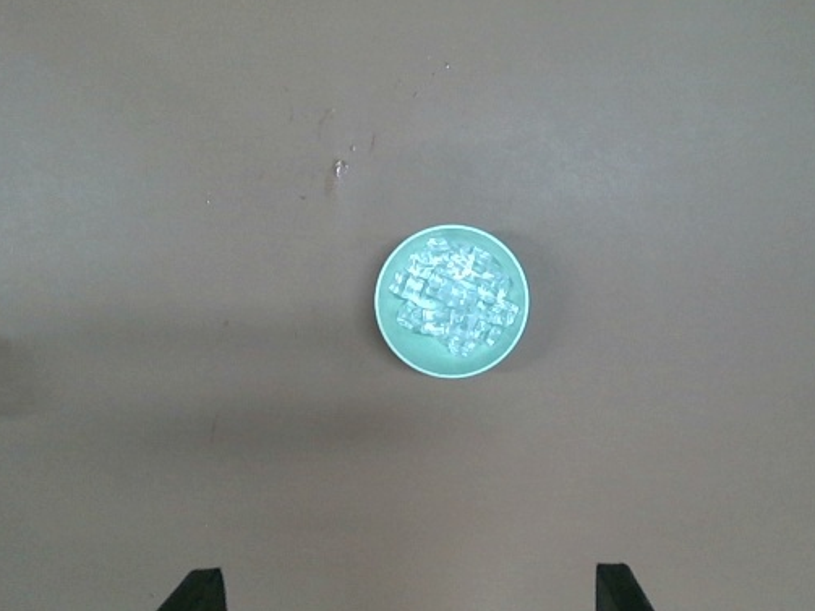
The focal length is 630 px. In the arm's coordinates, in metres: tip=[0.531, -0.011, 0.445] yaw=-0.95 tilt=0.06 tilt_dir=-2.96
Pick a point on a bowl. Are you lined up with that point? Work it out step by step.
Bowl: at (422, 352)
Spot straight below the gripper: (447, 335)
Offset right in the picture ~ -0.023 m
Offset up in the picture ~ -0.015 m
Picture right, in the arm's axes = (cos(yaw), sin(yaw)) = (cos(-0.95), sin(-0.95)) = (0.582, -0.813)
Picture up, in the arm's axes = (-sin(yaw), cos(yaw)) = (0.813, 0.582)
Move = offset right * picture right + offset up * picture up = -0.023 * (0.582, -0.813) + (-0.015) * (0.813, 0.582) = (-0.026, 0.010) m
Goal = tip + move = (0.531, -0.011) + (-0.026, 0.010) = (0.505, -0.001) m
Length of the move = sqrt((-0.026)**2 + 0.010**2) = 0.028 m
Lined up (within 0.02 m)? 0.028 >= 0.02, so no
